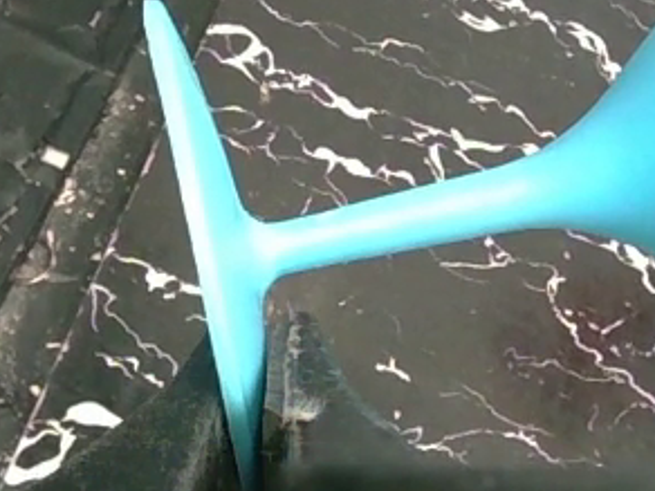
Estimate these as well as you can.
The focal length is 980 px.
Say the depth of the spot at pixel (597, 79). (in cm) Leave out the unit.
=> 56.4
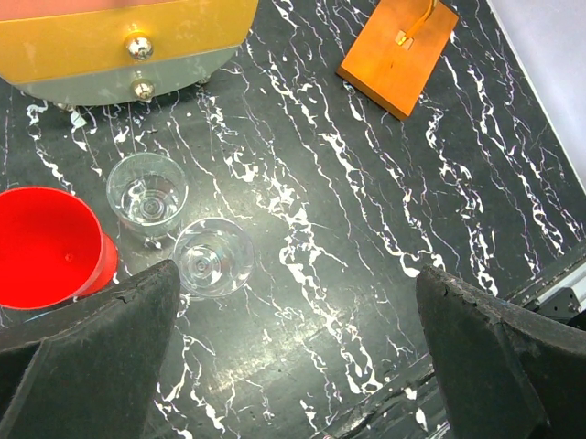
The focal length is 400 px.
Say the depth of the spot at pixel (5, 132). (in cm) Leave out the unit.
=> 42.4
